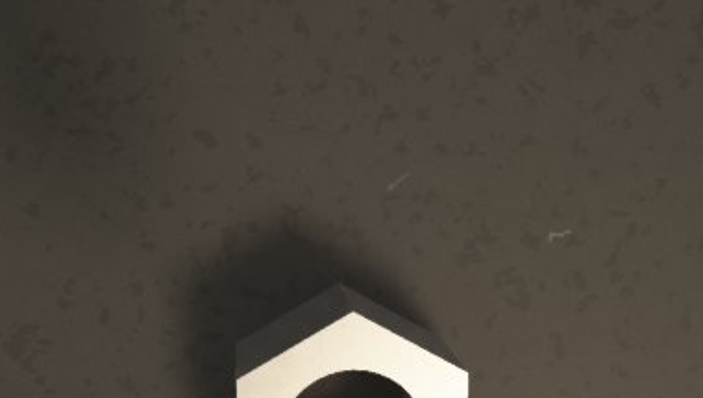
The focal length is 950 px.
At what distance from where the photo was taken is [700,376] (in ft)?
0.616

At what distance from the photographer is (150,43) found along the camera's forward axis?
0.165m

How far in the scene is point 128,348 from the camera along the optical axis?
0.172 m

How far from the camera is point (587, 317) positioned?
18.3 centimetres

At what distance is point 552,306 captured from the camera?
0.182 metres

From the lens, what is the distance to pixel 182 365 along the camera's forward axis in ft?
0.571
